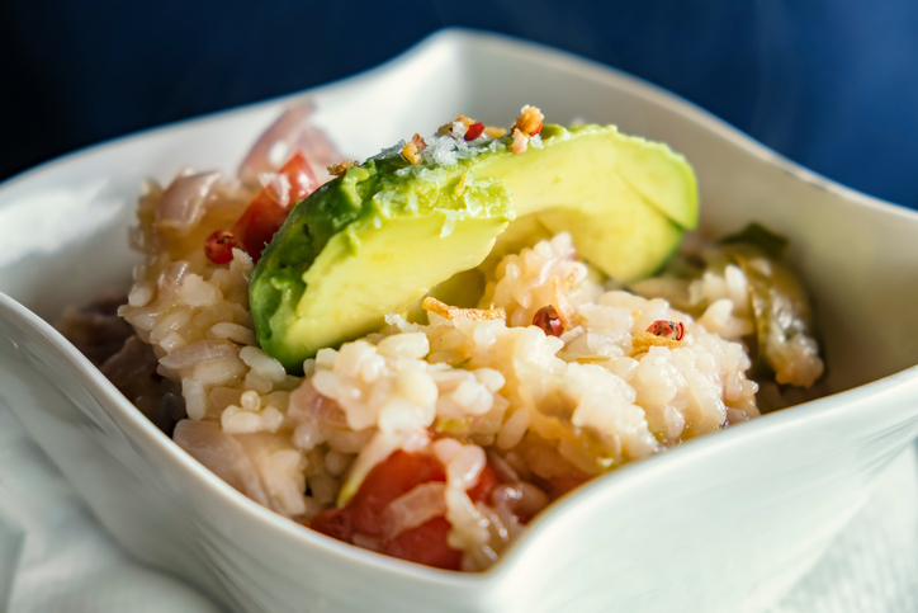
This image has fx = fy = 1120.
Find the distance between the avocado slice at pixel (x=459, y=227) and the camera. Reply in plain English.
Around 18.2 centimeters.
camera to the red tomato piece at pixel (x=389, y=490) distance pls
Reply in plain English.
17.0 centimeters, roughly.
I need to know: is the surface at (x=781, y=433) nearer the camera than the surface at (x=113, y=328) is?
yes
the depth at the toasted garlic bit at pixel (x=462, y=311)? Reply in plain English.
Around 19.3 centimeters.
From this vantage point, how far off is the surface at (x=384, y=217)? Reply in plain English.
Somewhere near 17.3 centimeters.
